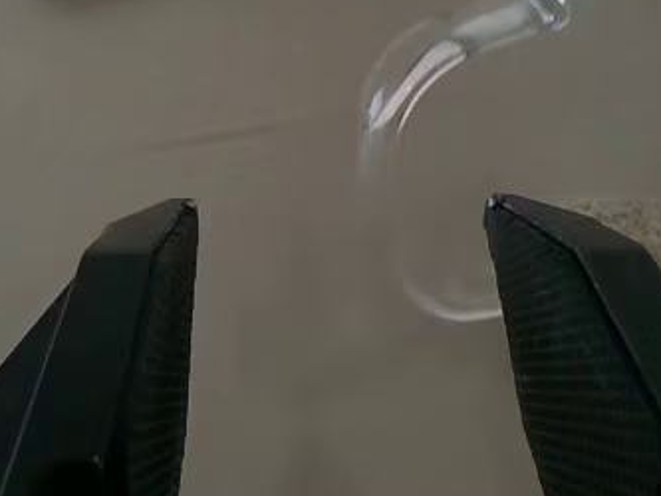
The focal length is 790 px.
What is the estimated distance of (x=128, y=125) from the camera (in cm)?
28.3

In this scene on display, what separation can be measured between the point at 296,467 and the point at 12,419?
0.069m

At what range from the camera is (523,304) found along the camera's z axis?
90mm

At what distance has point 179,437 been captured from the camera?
0.263 ft

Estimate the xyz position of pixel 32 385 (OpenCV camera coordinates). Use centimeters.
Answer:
(-2.5, 1.1, 6.5)

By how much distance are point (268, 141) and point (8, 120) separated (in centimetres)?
12.1

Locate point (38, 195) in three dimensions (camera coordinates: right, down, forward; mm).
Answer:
(-97, -17, 253)

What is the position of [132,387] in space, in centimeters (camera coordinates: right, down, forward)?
(-1.6, 1.1, 6.5)

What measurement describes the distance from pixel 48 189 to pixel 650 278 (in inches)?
8.66

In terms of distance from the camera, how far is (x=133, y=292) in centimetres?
7.1

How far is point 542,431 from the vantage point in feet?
0.280

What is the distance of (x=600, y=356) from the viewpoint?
71mm

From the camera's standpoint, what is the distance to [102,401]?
2.48 inches

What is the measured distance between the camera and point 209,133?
266 millimetres

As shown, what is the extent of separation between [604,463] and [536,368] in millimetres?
16

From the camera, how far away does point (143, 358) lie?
0.067 metres
